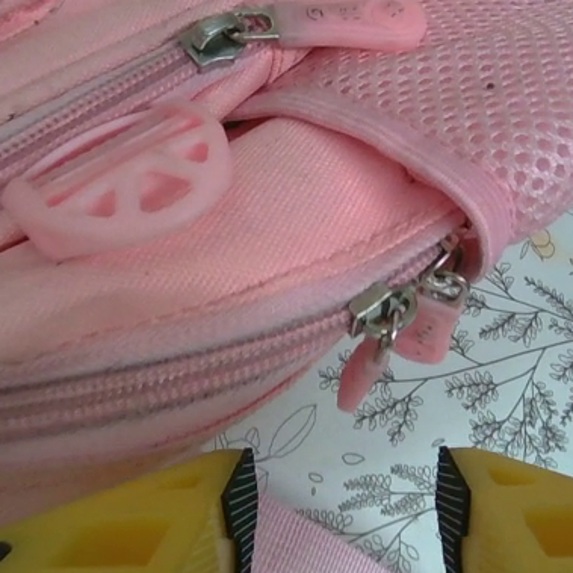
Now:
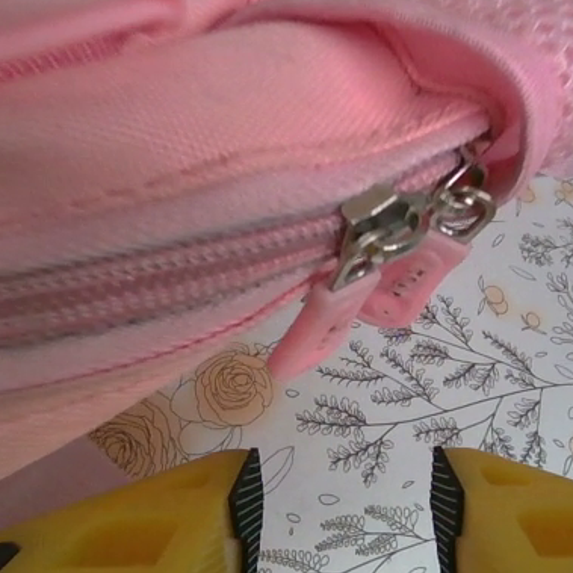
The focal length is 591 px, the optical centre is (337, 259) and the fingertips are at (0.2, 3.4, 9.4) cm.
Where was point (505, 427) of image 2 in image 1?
[547, 380]
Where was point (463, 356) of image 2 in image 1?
[502, 305]
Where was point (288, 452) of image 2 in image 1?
[310, 410]
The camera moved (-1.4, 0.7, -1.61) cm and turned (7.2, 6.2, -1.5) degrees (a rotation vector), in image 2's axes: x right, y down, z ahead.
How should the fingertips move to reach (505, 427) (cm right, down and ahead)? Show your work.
Match in image 1: (547, 380)
Lens distortion: small
Without the rotation = (547, 380) rotated by (-7.2, -6.2, 1.5) degrees = (479, 459)
Disparity in y = 459 - 427 = 32 px
Pixels from centre = 459 - 259 = 200 px
Depth = (focal length · move down - pixels from centre · move ahead) / disparity = (591 · 0.7 - 200 · (-1.61)) / 32 = (413.7 - (-322)) / 32 = 735.7 / 32 = 23.0 cm
Right of the camera = (x - centre x) · depth / focal length = (505 - 337) · 23.0 / 591 = 6.5 cm
Down from the camera = (y - centre y) · depth / focal length = (427 - 259) · 23.0 / 591 = 6.5 cm
From the fingertips = (right, down, depth) - fingertips = (6.5, 6.5, 23.0) - (0.2, 3.4, 9.4) = (6.3, 3.1, 13.6) cm
Is that point where the fingertips would close? no
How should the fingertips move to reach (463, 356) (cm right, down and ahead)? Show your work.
Match in image 1: (502, 305)
Lens distortion: small
Without the rotation = (502, 305) rotated by (-7.2, -6.2, 1.5) degrees = (435, 382)
Disparity in x = 435 - 463 = -28 px
Pixels from centre = 435 - 337 = 98 px
Depth = (focal length · move right - pixels from centre · move ahead) / disparity = (591 · (-1.4) - 98 · (-1.61)) / (-28) = (-827.4 - (-157.78)) / (-28) = -669.62 / (-28) = 23.9 cm
Right of the camera = (x - centre x) · depth / focal length = (463 - 337) · 23.9 / 591 = 5.1 cm
Down from the camera = (y - centre y) · depth / focal length = (356 - 259) · 23.9 / 591 = 3.9 cm
From the fingertips = (right, down, depth) - fingertips = (5.1, 3.9, 23.9) - (0.2, 3.4, 9.4) = (4.9, 0.5, 14.5) cm
Is that point where the fingertips would close? no
